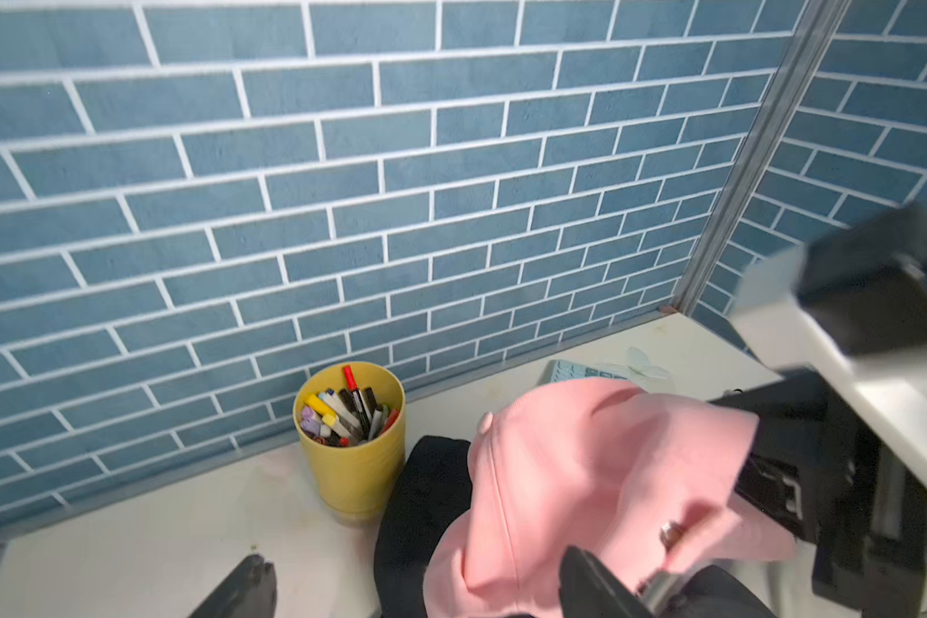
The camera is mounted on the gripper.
Query: Would cropping away the left half of the photo leave the small silver buckle located at <669, 529> in it?
Result: yes
Query: Which side of the pink strap located at <706, 521> do I nudge, right or left, so it ends up closer to the middle of the image?
Result: right
Query: Should someone who says the small silver buckle located at <669, 529> appears right of the gripper in the wrist camera view be corrected?
Result: no
